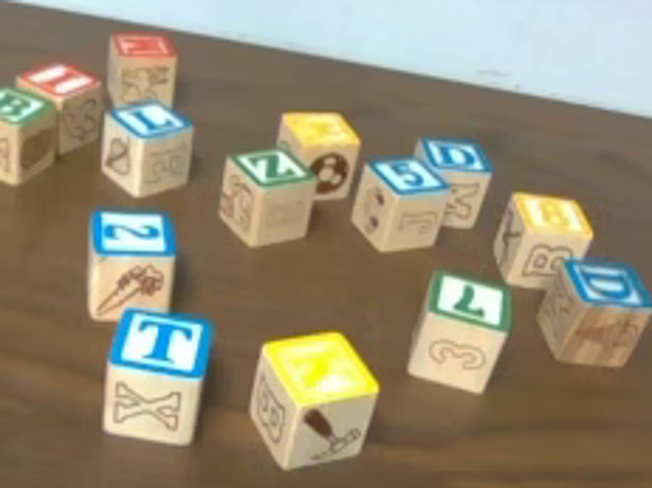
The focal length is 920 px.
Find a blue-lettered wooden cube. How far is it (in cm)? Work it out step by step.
Location: (156, 348)
Endpoints: (143, 439), (167, 315)
Size in pixels = √((167 - 143)² + (439 - 315)²) = 126 px
True size ≈ 4.1 cm
Depth = focal length · true size / size in pixels = 920 · 4.1 / 126 = 29.9 cm
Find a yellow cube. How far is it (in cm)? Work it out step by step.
Location: (314, 379)
Endpoints: (251, 411), (376, 386)
Size in pixels = √((376 - 251)² + (411 - 386)²) = 127 px
True size ≈ 4.3 cm
Depth = focal length · true size / size in pixels = 920 · 4.3 / 127 = 31.1 cm
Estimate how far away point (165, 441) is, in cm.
29.8
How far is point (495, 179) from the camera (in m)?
0.47
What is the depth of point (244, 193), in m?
0.39
